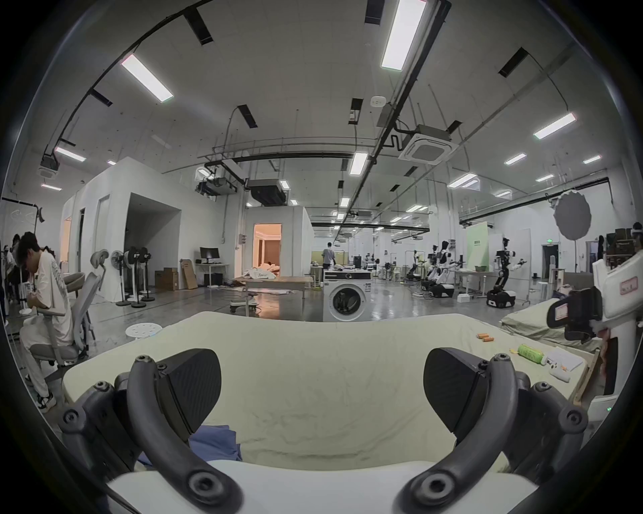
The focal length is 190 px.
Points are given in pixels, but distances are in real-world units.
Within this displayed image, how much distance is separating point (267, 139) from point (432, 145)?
5.436 metres

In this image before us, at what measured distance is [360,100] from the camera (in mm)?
3967

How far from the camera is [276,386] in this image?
0.509 metres

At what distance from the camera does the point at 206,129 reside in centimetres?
471.7

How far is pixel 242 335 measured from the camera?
892 millimetres

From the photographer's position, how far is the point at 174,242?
444.8 cm

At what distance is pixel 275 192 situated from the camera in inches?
240.44

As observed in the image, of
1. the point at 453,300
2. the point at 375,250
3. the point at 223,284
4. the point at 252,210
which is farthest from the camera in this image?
the point at 375,250

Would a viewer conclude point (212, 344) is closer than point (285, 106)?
Yes

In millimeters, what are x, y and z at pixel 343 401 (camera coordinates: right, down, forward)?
(63, 422, 448)

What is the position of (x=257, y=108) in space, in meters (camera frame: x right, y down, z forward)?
(-1.883, -4.357, 4.237)

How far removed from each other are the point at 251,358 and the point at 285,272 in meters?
6.620

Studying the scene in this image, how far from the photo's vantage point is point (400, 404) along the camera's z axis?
407 mm

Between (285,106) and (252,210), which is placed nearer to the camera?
(285,106)

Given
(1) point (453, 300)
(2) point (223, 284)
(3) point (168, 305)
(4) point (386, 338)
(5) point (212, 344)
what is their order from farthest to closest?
(2) point (223, 284)
(1) point (453, 300)
(3) point (168, 305)
(4) point (386, 338)
(5) point (212, 344)

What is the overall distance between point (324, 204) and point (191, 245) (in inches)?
288.79

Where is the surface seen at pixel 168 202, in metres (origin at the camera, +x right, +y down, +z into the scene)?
(-4.179, -1.498, 3.930)

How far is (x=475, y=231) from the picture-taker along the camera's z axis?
4414mm

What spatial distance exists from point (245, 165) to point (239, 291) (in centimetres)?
466.9

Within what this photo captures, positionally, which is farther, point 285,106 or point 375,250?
point 375,250

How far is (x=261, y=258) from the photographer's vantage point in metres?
7.561

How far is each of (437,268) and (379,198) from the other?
6.038 meters

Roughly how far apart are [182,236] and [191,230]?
459mm
